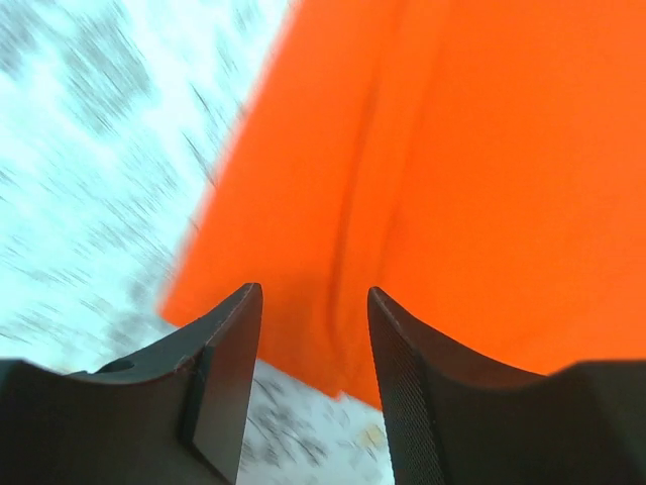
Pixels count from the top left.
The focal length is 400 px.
* **sensor-to-point at (334, 297) distance:** 0.218 m.
* **the point at (293, 33) range from camera:** 0.217 m.
* **depth at the point at (440, 429):** 0.061 m.
* **the point at (469, 464) observed depth:** 0.057 m.
* **the point at (36, 70) distance from viewpoint:** 0.224 m.
* **the point at (36, 70) to the point at (370, 102) dist:** 0.191 m.
* **the point at (470, 189) depth value:** 0.215 m.
* **d(the point at (293, 33), the point at (470, 189)):** 0.130 m.
